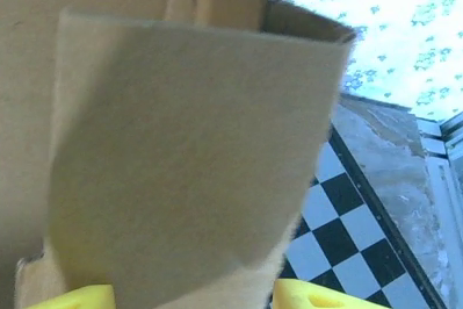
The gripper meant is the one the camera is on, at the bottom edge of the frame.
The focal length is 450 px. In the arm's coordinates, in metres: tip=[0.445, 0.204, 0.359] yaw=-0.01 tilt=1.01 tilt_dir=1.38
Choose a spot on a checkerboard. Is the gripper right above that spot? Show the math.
Checkerboard: at (347, 248)
Where the gripper would land: (191, 307)
Error right in the image ≈ 0.247 m
Error up in the image ≈ 0.117 m
Image right, in the arm's axes = (cos(yaw), sin(yaw)) = (cos(-0.01), sin(-0.01)) = (1.000, -0.010)
Image up, in the arm's axes = (-sin(yaw), cos(yaw)) = (0.010, 1.000)
Move = error right × image right + error up × image up = 0.247 × (1.000, -0.010) + 0.117 × (0.010, 1.000) = (0.248, 0.115) m
New position = tip + move = (0.445, 0.204) + (0.248, 0.115) = (0.693, 0.319) m
Distance to move = √(0.248² + 0.115²) = 0.273 m
Lined up (within 0.02 m)? 0.273 ≥ 0.02, so no
